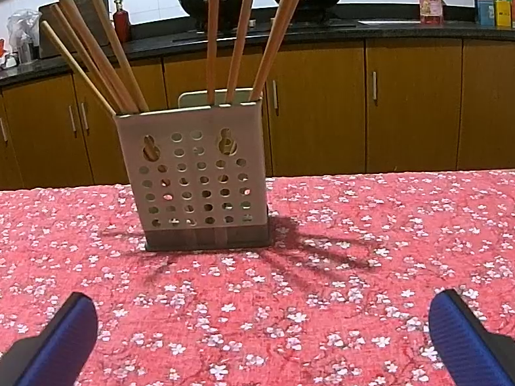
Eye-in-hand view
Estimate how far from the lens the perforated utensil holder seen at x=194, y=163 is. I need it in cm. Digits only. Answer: 35.6
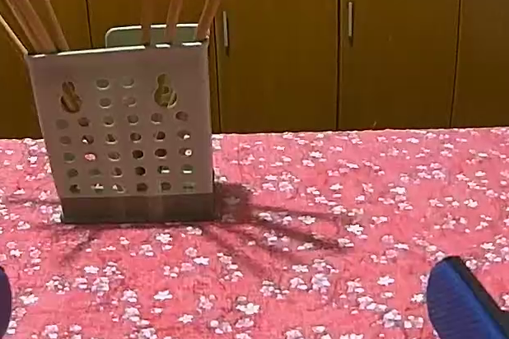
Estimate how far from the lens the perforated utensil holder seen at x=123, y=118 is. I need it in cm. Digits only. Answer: 36.1
